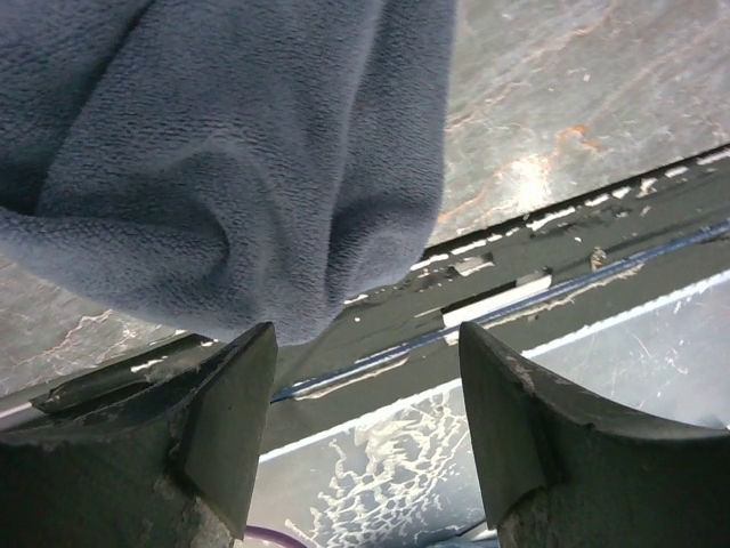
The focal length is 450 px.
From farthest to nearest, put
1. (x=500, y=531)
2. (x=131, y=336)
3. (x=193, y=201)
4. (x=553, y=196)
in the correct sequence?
1. (x=553, y=196)
2. (x=131, y=336)
3. (x=193, y=201)
4. (x=500, y=531)

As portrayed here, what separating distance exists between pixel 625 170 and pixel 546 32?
0.320ft

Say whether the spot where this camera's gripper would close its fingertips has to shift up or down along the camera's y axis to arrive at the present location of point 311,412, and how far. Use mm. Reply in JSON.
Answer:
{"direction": "down", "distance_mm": 67}

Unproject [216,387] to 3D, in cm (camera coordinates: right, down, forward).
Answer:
(-3.2, 2.3, 9.1)

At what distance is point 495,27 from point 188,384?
6.04 inches

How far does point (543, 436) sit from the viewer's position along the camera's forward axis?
0.077 meters

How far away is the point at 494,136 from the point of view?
189mm

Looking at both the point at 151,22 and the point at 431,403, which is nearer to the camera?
the point at 151,22

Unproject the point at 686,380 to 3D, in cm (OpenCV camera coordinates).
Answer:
(31.6, 10.8, 44.3)

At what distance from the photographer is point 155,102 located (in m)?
0.110

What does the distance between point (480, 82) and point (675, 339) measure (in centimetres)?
32.3

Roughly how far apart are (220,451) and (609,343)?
0.326 m

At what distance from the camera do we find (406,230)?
0.521ft

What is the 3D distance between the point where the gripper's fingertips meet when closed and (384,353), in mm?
117

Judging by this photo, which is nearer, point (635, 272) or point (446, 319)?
point (446, 319)

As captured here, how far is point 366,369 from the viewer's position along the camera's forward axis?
265 mm

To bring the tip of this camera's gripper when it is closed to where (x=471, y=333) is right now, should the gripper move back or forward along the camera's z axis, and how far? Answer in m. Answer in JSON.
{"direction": "back", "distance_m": 0.020}

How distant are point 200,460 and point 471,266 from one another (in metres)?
0.183

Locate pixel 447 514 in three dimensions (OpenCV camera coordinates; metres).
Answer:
(0.083, 0.263, 0.482)

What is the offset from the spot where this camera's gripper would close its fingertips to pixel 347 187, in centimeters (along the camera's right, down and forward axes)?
(-0.6, -4.8, 0.1)

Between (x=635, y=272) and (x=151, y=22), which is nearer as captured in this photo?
(x=151, y=22)

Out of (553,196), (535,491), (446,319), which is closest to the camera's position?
(535,491)

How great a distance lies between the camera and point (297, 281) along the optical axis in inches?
5.66

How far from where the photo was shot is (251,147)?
118 mm

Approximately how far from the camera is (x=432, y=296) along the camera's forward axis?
24.5 centimetres

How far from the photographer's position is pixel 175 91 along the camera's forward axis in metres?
0.111

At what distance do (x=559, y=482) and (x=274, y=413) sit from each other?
217 millimetres
